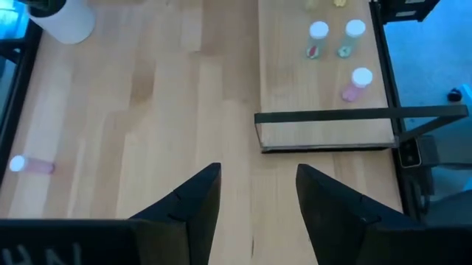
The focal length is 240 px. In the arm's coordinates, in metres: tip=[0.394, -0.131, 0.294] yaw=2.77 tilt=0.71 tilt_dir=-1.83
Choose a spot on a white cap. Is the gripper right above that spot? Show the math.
White cap: at (318, 28)
Spot straight below the gripper: (262, 209)
Gap right in the image ~ 0.093 m
Gap up in the image ~ 0.247 m
Image right, in the arm's axes = (cos(yaw), sin(yaw)) = (cos(2.77), sin(2.77)) = (-0.932, 0.363)
Image up, in the arm's axes = (-sin(yaw), cos(yaw)) = (-0.363, -0.932)
Move = gap right * image right + gap up * image up = 0.093 * (-0.932, 0.363) + 0.247 * (-0.363, -0.932) = (-0.176, -0.196) m
Target = tip + move = (0.394, -0.131) + (-0.176, -0.196) = (0.218, -0.327) m
Distance to move = sqrt((-0.176)**2 + (-0.196)**2) = 0.263 m
Lined up (within 0.02 m)? 0.263 >= 0.02, so no
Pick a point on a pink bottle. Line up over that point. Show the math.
Pink bottle: at (363, 76)
Spot straight below the gripper: (262, 209)
Gap right in the image ~ 0.142 m
Gap up in the image ~ 0.163 m
Image right, in the arm's axes = (cos(yaw), sin(yaw)) = (cos(2.77), sin(2.77)) = (-0.932, 0.363)
Image up, in the arm's axes = (-sin(yaw), cos(yaw)) = (-0.363, -0.932)
Move = gap right * image right + gap up * image up = 0.142 * (-0.932, 0.363) + 0.163 * (-0.363, -0.932) = (-0.192, -0.100) m
Target = tip + move = (0.394, -0.131) + (-0.192, -0.100) = (0.202, -0.231) m
Distance to move = sqrt((-0.192)**2 + (-0.100)**2) = 0.216 m
Lined up to begin with (within 0.02 m)? 0.216 >= 0.02, so no
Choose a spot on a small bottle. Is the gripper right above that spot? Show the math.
Small bottle: at (356, 26)
Spot straight below the gripper: (262, 209)
Gap right in the image ~ 0.145 m
Gap up in the image ~ 0.244 m
Image right, in the arm's axes = (cos(yaw), sin(yaw)) = (cos(2.77), sin(2.77)) = (-0.932, 0.363)
Image up, in the arm's axes = (-sin(yaw), cos(yaw)) = (-0.363, -0.932)
Move = gap right * image right + gap up * image up = 0.145 * (-0.932, 0.363) + 0.244 * (-0.363, -0.932) = (-0.224, -0.175) m
Target = tip + move = (0.394, -0.131) + (-0.224, -0.175) = (0.170, -0.306) m
Distance to move = sqrt((-0.224)**2 + (-0.175)**2) = 0.284 m
Lined up (within 0.02 m)? 0.284 >= 0.02, so no
